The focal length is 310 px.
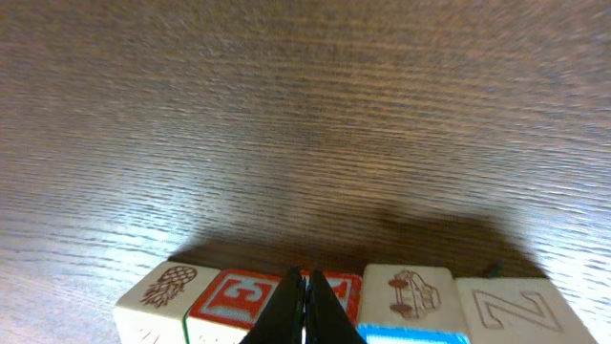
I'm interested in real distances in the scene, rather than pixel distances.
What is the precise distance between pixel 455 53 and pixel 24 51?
16.5 centimetres

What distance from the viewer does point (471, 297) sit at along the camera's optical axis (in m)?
0.097

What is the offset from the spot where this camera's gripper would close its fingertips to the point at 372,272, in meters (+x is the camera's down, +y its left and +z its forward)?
(0.001, -0.025, 0.015)

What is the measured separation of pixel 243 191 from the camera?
12.1 centimetres

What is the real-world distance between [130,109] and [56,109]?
4.0 centimetres

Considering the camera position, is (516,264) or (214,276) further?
(214,276)

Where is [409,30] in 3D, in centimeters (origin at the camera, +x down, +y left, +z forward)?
(-4.1, -3.1, 8.9)

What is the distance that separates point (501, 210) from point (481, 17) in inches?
2.27

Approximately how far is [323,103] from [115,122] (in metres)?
0.087

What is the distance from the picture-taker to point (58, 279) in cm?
17.1

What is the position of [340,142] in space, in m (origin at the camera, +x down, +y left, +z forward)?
(-0.009, -0.013, 0.104)

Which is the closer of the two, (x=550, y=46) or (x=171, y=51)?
(x=550, y=46)

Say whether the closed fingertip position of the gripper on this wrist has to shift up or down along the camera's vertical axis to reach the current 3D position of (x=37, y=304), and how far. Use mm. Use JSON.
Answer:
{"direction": "down", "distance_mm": 45}

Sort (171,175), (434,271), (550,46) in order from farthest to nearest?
(171,175), (434,271), (550,46)

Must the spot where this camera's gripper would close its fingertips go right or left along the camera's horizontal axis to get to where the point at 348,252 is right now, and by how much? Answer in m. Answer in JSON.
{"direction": "right", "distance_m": 0.018}

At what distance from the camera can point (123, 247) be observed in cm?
14.8

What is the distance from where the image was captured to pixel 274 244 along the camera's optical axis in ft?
0.408

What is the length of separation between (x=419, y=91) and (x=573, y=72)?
0.038 metres

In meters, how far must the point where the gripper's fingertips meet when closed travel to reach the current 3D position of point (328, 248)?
0.026

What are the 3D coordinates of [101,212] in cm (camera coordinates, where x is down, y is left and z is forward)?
(2.0, 9.5, 14.5)

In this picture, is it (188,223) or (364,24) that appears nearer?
(364,24)

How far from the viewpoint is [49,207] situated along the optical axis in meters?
0.154

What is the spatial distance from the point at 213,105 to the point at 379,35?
6.1 centimetres

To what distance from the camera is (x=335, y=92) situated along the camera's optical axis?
3.92 inches

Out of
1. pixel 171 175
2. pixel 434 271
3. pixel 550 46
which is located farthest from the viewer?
pixel 171 175

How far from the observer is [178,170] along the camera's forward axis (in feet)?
0.413

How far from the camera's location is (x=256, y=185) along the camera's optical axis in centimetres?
11.8
